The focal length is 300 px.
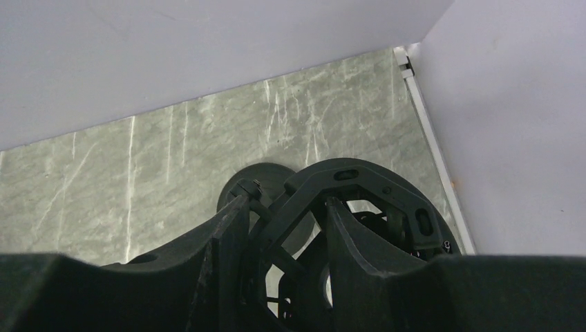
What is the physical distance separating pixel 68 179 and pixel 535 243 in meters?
0.500

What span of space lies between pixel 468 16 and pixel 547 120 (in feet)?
0.418

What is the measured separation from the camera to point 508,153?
0.956 ft

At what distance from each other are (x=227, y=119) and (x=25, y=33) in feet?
0.617

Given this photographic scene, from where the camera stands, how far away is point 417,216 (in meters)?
0.136

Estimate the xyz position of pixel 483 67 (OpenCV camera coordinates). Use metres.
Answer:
(0.183, -0.096, 0.293)

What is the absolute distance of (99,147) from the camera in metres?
0.343

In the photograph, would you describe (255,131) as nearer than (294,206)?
No

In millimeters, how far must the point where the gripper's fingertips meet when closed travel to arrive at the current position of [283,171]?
189

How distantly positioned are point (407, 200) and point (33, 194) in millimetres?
401

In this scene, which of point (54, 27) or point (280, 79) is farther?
point (280, 79)

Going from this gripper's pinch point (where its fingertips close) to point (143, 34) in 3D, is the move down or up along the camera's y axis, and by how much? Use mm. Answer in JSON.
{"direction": "up", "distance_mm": 118}

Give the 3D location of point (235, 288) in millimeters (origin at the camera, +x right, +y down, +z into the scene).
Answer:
(-22, 44, 106)

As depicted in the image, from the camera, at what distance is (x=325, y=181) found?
0.447 feet

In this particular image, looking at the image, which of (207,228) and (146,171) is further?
(146,171)

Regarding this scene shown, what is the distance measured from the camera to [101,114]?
32.8 cm

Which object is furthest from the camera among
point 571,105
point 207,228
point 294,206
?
point 571,105

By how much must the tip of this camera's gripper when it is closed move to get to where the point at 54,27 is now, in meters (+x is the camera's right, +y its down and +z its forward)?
(-0.157, -0.110, 0.049)

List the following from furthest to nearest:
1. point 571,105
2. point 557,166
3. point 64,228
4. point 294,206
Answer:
point 64,228 > point 557,166 > point 571,105 > point 294,206

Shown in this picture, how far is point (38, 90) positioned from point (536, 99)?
424 millimetres

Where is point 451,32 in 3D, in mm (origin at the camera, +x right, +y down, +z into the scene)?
(167, -144, 324)

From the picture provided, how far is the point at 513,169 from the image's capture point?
0.292 m

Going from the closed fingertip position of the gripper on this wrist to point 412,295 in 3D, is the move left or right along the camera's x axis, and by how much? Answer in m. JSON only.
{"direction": "right", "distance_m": 0.019}

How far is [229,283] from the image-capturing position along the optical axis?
0.096 meters

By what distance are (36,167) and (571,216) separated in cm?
53.3

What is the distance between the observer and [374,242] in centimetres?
8.7

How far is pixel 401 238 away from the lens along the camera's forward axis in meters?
0.134
